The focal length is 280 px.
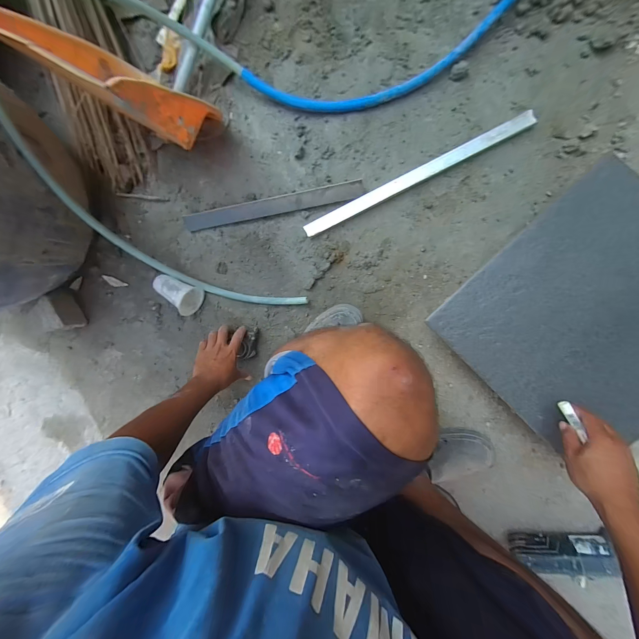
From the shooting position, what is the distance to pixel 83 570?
167mm

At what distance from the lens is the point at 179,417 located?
462mm

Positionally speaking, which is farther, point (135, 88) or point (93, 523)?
point (135, 88)

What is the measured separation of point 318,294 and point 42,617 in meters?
0.56

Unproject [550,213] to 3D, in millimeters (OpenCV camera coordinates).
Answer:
(397, -181, 481)

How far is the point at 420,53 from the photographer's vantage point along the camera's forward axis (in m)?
0.58

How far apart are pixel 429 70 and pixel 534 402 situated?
2.213 feet

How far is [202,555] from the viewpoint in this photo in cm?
18.5

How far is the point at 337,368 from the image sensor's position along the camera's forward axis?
8.16 inches

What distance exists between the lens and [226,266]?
0.65 meters

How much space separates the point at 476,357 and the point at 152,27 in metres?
0.96

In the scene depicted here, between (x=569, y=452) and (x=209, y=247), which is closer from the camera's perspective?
(x=569, y=452)

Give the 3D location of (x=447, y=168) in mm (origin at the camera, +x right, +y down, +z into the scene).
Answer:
(265, -313, 580)

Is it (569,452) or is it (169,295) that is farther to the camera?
(169,295)

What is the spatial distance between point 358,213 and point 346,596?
0.59m

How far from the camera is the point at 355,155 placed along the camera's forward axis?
1.963ft

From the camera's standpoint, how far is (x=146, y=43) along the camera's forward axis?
610 mm

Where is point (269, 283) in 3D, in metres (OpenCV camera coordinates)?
(-0.115, -0.084, 0.651)

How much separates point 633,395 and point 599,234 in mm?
286

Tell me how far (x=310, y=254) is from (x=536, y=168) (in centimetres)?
49.2

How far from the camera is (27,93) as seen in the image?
0.64m

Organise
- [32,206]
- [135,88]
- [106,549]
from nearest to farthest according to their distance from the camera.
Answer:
[106,549]
[135,88]
[32,206]

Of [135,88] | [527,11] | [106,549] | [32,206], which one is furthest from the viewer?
[527,11]
